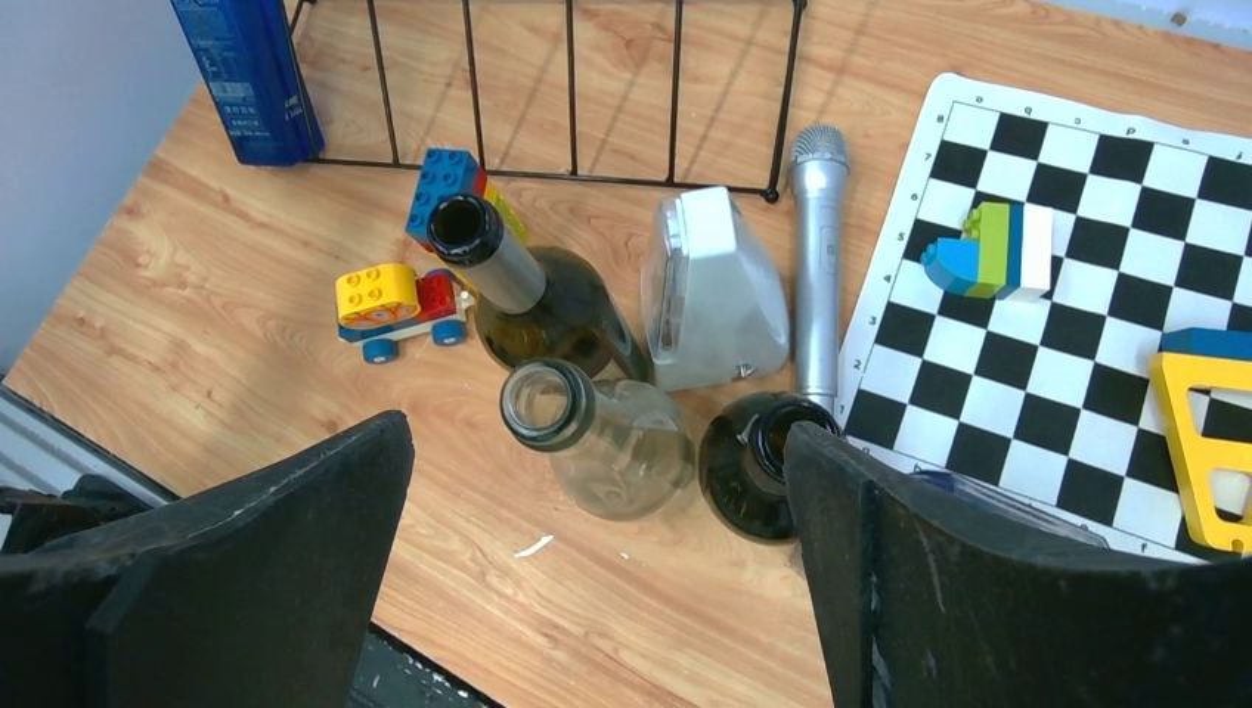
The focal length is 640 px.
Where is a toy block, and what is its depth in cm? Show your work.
Location: (375, 291)
Edges: (336, 306), (415, 286)
Size in pixels = √((415 - 336)² + (306 - 286)²) = 81 px
Real size ≈ 6.1 cm
Distance = focal length · real size / size in pixels = 640 · 6.1 / 81 = 48.2 cm
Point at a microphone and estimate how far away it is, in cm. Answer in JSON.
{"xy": [820, 151], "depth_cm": 48.4}
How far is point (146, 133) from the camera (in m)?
0.69
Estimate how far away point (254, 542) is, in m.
0.09
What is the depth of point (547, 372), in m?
0.21
